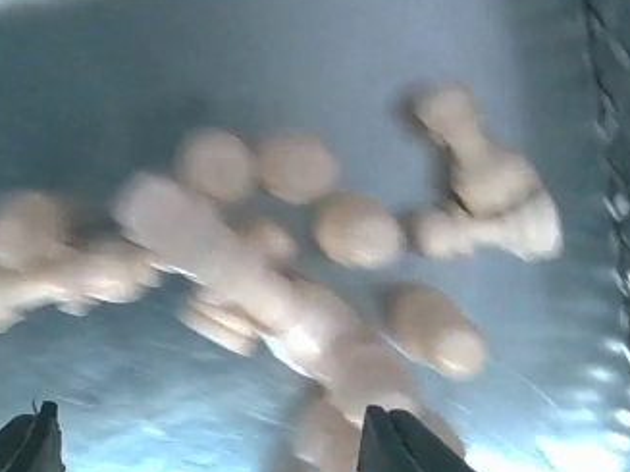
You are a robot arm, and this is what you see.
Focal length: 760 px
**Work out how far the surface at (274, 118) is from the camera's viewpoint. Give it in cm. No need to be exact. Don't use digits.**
Seventeen centimetres

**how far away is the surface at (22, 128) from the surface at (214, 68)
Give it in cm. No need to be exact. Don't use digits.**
Five centimetres

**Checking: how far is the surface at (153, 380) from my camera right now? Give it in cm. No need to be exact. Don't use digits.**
Seventeen centimetres

